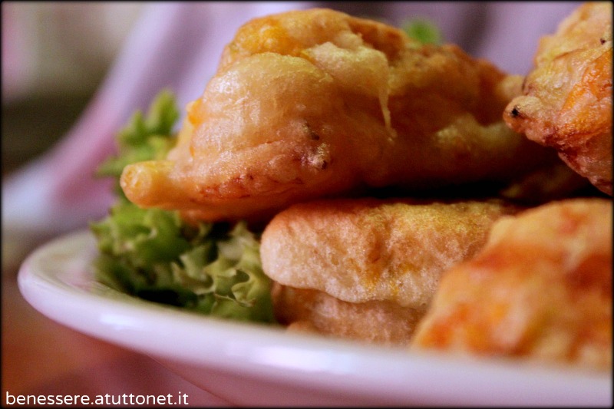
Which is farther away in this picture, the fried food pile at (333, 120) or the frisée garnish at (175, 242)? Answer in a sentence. As for the fried food pile at (333, 120) and the frisée garnish at (175, 242), the farther away is the frisée garnish.
